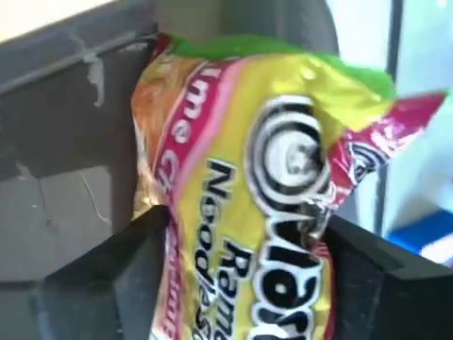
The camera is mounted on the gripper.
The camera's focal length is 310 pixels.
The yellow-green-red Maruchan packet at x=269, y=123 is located 49 mm from the end effector's fingertips.
